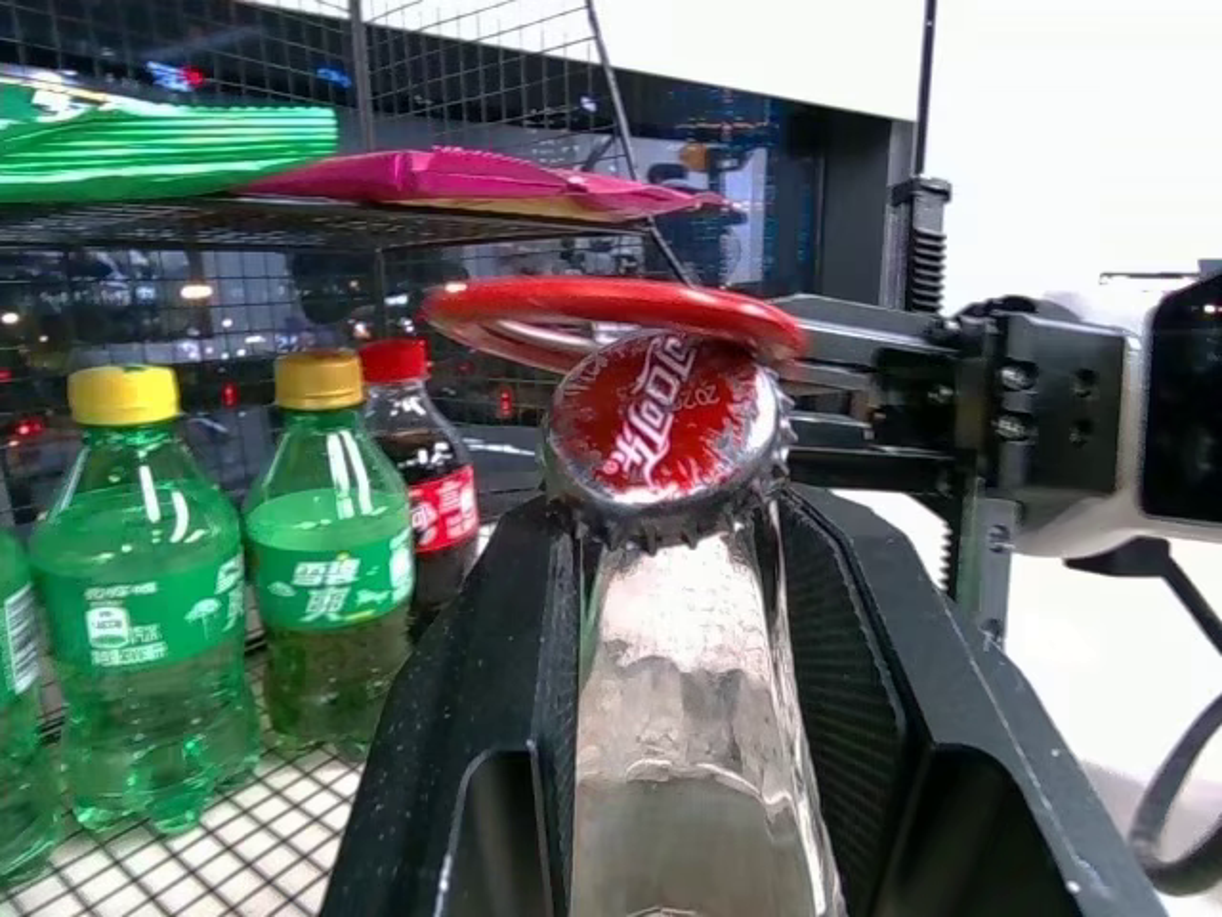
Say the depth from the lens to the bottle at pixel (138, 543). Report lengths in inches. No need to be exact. Roughly 9 inches
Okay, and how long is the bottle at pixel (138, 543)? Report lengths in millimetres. Roughly 161 millimetres
